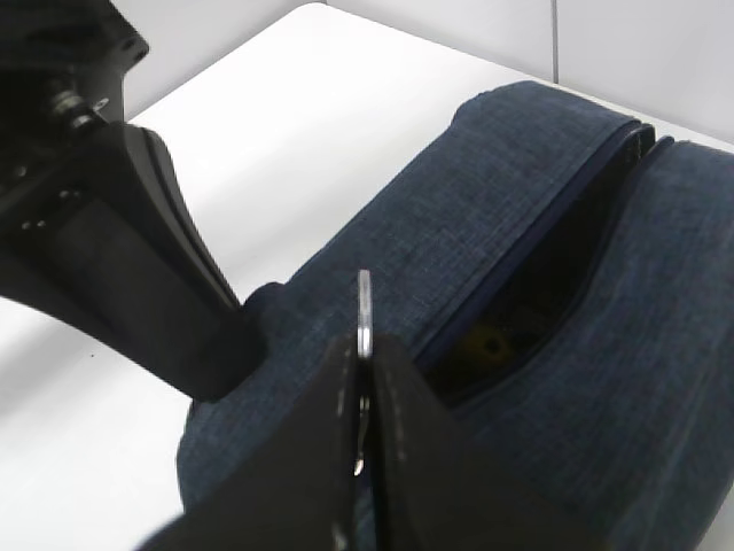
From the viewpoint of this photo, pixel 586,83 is 51.6 centimeters away.
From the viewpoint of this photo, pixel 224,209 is 57.2 centimeters away.
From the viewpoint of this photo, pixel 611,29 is 46.2 centimeters away.
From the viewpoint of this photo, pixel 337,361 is 10.2 centimeters away.
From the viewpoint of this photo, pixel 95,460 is 41.3 centimeters away.
